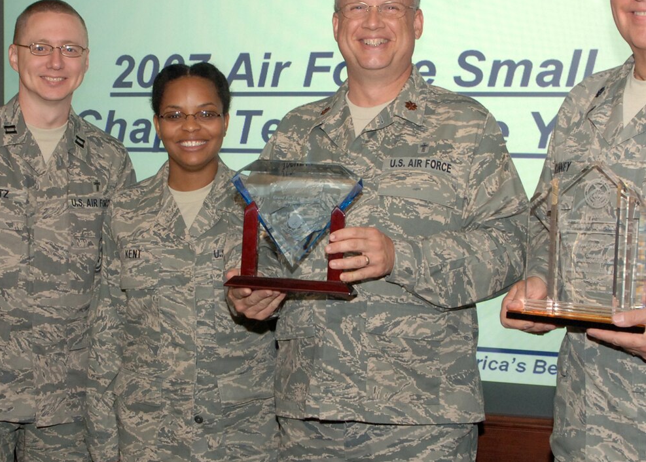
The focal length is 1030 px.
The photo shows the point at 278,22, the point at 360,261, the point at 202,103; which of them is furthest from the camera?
the point at 278,22

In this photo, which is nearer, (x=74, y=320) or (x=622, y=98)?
(x=622, y=98)

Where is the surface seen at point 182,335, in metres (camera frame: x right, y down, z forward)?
(-0.33, 0.24, 2.40)

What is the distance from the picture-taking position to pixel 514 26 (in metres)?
2.78

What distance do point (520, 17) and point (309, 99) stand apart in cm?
58

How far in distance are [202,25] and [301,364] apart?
3.72 feet

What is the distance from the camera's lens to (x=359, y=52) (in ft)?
7.47

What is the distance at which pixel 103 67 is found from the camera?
3028 millimetres

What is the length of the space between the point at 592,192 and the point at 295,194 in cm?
59

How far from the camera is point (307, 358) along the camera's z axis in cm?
230

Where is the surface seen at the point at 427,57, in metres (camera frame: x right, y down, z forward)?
(0.27, -0.46, 2.83)

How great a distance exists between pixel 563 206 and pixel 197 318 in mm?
861

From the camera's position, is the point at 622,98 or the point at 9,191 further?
the point at 9,191

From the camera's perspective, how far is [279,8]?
9.58 feet

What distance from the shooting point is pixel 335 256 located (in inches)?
81.9

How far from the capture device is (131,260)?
8.05 feet

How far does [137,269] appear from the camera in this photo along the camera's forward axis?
7.98 feet

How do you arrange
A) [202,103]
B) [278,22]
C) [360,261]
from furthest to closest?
[278,22]
[202,103]
[360,261]

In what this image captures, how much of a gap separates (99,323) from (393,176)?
79 centimetres

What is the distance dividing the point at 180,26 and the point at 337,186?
3.38 feet

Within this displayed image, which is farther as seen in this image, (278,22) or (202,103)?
(278,22)

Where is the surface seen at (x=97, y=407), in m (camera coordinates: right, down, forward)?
(-0.55, 0.43, 2.45)

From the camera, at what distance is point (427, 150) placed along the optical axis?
231 cm
